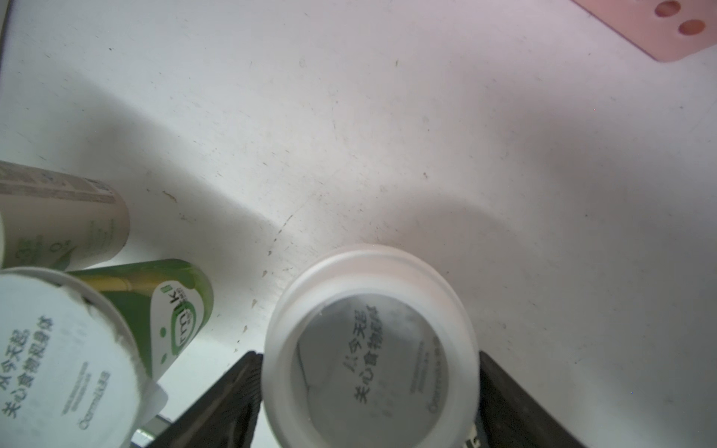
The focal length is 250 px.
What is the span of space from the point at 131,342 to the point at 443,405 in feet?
0.346

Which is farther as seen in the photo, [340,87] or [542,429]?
[340,87]

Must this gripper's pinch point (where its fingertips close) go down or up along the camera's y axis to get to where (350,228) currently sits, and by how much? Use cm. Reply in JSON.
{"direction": "up", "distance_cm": 4.8}

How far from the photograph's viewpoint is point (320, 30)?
141mm

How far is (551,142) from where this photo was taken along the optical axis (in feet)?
0.478

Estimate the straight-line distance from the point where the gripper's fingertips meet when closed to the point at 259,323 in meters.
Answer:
0.086

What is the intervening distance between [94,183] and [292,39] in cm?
13.4

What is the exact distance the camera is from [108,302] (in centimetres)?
8.6

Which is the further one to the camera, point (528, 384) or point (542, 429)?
point (528, 384)

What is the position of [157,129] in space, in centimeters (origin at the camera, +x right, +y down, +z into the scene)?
(-11.7, -5.0, 14.5)

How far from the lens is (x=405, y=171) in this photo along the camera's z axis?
0.479ft

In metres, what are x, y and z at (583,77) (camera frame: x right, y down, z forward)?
(0.128, -0.078, 0.144)

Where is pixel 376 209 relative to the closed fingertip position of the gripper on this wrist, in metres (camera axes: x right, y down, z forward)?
(0.009, -0.058, 0.052)

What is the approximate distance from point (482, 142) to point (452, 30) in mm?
61

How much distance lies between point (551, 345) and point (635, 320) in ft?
0.171

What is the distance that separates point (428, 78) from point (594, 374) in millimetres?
196

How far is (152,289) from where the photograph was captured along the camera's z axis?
11.1 centimetres

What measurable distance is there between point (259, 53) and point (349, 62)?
5.1cm

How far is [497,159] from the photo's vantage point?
0.479ft

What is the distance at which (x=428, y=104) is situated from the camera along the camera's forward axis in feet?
0.472

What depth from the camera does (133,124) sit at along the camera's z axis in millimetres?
145

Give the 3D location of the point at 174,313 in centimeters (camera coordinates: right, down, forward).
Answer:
(-8.6, 3.9, 11.6)

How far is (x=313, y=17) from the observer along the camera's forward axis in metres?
0.141

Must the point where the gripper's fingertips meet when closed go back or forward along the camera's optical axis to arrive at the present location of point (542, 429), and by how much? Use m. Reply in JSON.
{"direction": "back", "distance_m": 0.035}
